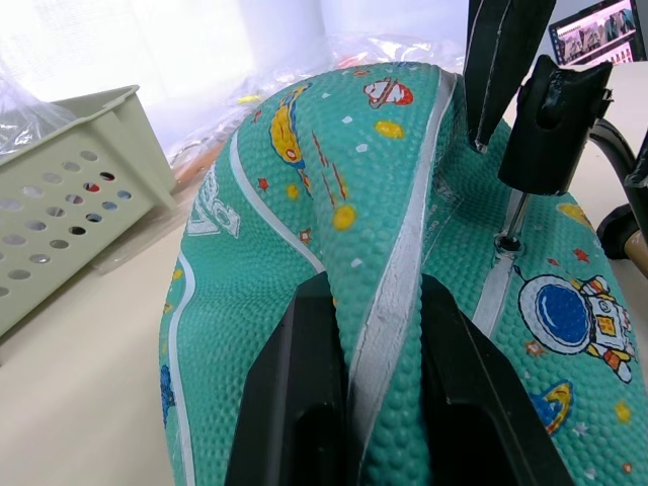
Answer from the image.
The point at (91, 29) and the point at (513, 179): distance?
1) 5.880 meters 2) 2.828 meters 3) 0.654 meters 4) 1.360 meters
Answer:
3)
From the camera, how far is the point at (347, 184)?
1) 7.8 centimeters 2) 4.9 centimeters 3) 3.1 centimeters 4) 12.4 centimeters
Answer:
1)
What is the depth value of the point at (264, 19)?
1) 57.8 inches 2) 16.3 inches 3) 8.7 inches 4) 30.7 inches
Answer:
4)
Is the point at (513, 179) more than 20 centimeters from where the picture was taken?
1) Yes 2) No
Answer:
2)
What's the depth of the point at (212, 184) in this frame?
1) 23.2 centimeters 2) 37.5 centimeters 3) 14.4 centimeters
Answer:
3)
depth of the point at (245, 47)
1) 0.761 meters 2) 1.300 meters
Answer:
1)
